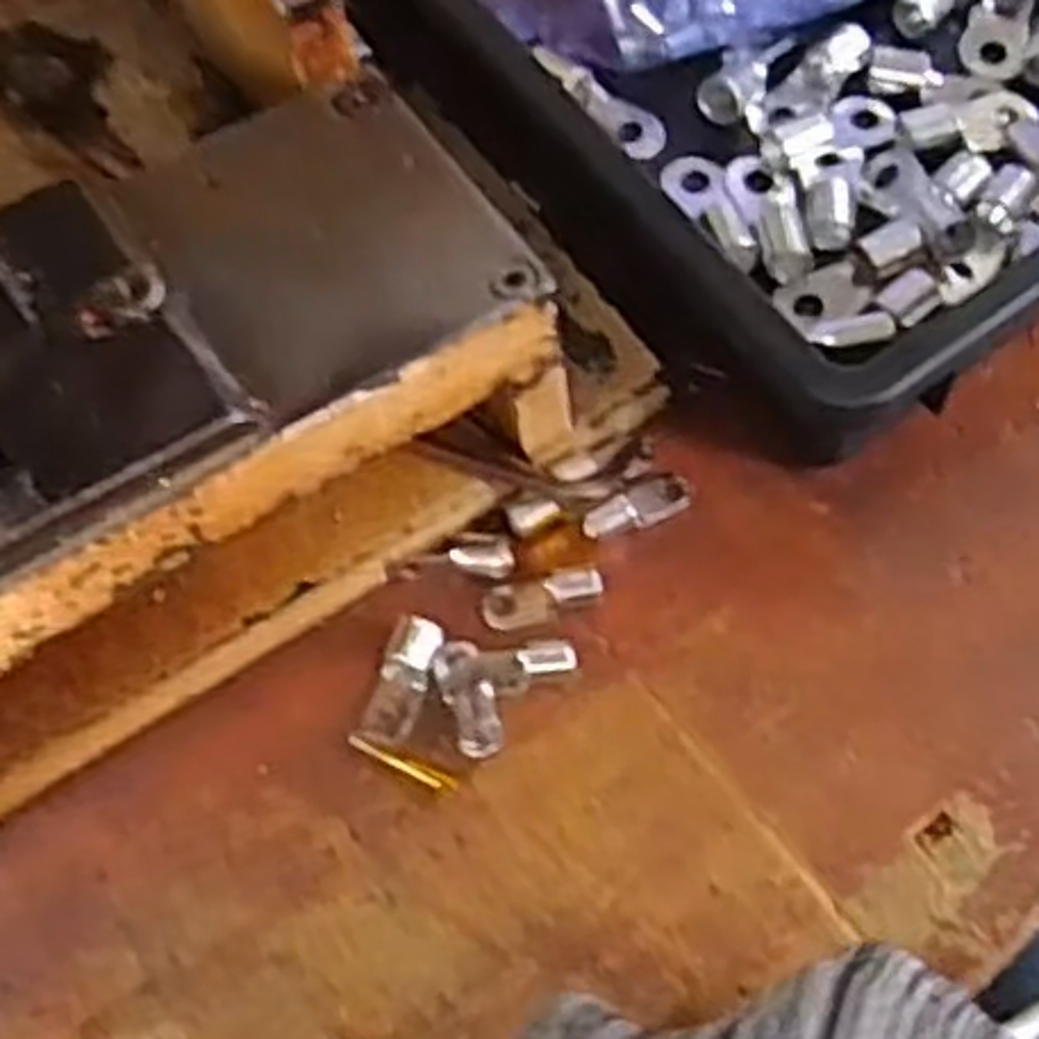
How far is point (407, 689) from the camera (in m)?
0.346
